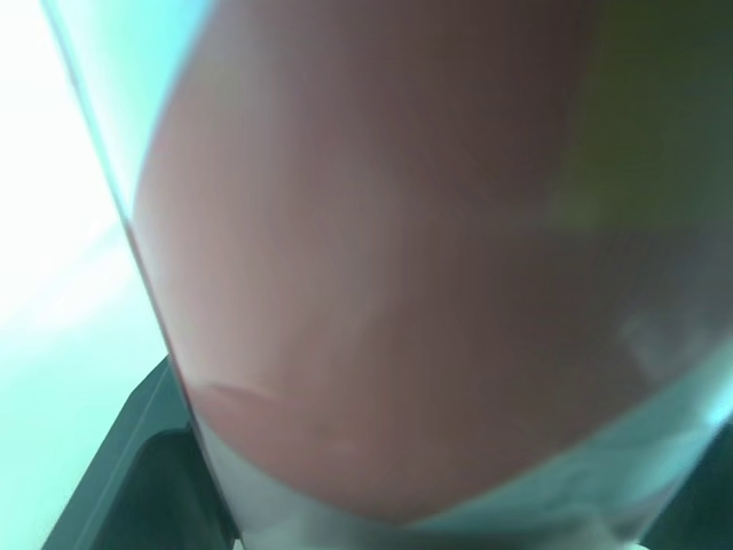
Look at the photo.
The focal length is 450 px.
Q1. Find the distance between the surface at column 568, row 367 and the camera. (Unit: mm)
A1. 60 millimeters.

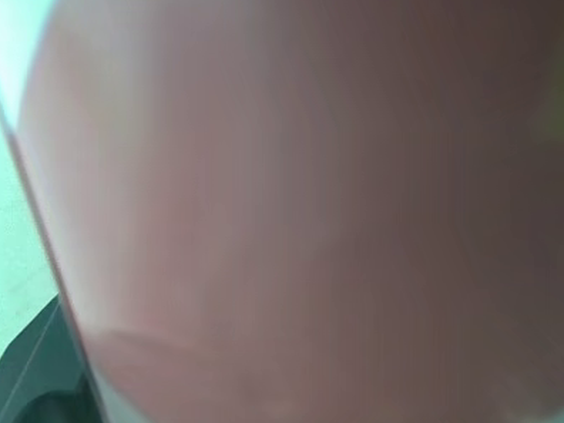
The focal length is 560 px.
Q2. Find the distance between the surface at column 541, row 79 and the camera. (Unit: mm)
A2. 52 millimeters.

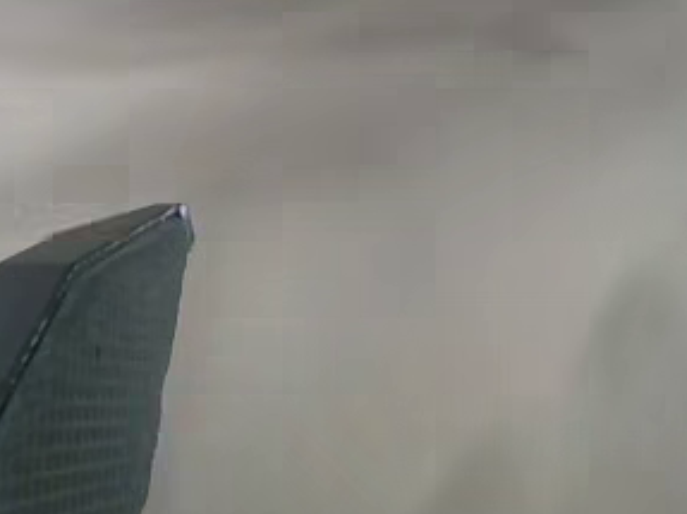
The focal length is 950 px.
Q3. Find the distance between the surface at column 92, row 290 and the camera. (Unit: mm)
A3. 78 millimeters.

